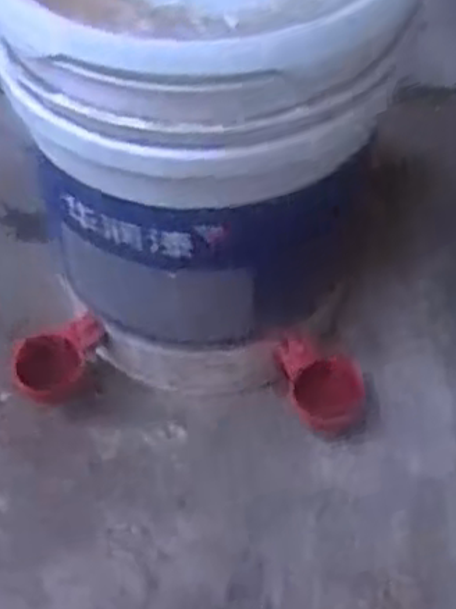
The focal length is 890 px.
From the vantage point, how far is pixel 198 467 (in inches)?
30.94

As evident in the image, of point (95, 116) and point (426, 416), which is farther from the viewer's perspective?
point (426, 416)

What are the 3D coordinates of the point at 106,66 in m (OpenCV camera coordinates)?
(-0.071, -0.138, 0.523)

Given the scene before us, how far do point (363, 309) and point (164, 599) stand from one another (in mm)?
320

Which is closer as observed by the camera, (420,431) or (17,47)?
(17,47)

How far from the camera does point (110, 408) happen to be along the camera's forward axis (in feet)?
2.660

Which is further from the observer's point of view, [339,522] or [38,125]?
[339,522]

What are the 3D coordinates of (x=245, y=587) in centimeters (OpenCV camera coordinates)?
(1.4, 23.0, 71.9)

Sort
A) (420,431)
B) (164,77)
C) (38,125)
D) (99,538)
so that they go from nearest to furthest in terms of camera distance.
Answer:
(164,77), (38,125), (99,538), (420,431)

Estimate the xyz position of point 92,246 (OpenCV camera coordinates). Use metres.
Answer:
(-0.105, -0.045, 0.691)

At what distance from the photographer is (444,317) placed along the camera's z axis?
86.9 cm

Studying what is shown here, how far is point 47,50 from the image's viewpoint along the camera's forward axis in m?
0.541

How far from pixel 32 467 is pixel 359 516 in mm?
284

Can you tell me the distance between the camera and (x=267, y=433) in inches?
31.62

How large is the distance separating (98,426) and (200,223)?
0.862 ft

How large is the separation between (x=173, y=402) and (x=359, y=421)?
16.8 cm

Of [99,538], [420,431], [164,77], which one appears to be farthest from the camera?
[420,431]

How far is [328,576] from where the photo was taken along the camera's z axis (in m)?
0.723

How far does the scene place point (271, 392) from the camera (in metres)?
0.813

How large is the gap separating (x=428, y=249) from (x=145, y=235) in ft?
1.151

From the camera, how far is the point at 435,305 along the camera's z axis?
872mm

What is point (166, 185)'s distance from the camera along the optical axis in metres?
0.589

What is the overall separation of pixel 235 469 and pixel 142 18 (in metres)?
0.398
